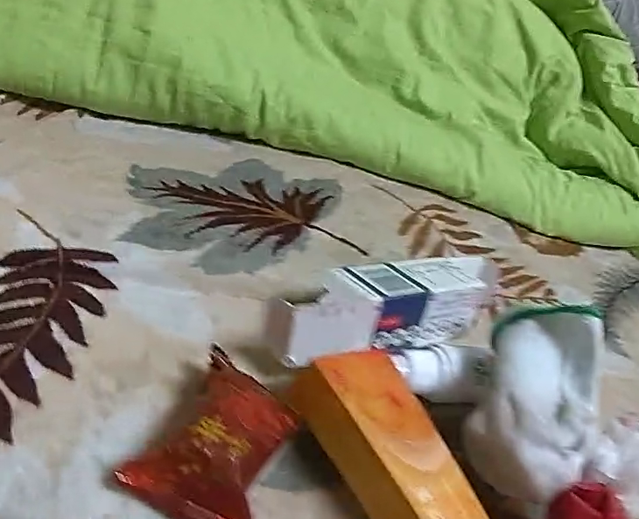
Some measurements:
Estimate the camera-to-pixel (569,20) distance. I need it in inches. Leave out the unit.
23.7

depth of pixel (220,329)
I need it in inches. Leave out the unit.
10.0

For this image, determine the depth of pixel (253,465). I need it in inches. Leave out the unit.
7.1

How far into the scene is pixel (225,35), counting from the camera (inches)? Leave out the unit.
16.2

